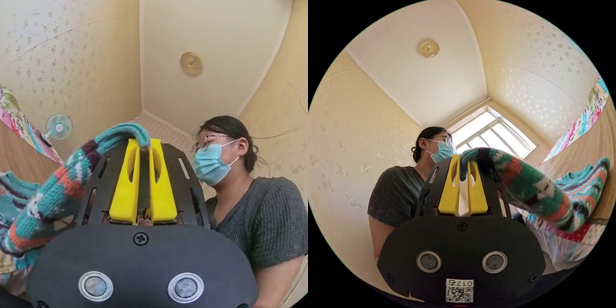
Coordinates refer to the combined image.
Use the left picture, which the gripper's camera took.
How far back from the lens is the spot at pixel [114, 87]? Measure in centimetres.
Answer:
~252.9 centimetres
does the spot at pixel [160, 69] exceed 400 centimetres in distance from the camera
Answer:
no
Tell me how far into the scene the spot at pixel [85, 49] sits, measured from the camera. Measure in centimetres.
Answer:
~140.6 centimetres
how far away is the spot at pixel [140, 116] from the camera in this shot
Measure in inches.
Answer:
~163.1 inches
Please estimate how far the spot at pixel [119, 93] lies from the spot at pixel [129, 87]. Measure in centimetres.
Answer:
~33.1 centimetres
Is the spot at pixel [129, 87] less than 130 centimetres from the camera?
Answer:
no
